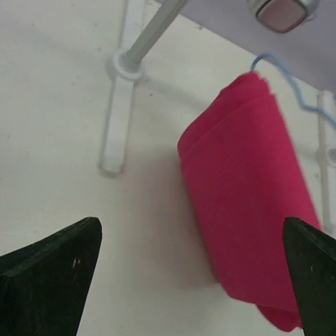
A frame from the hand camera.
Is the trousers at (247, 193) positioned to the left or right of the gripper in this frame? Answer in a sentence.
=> The side of the gripper that the trousers at (247, 193) is on is the right.
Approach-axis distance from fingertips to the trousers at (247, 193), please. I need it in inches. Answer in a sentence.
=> The forward distance from the fingertips along the approach axis to the trousers at (247, 193) is 5 inches.
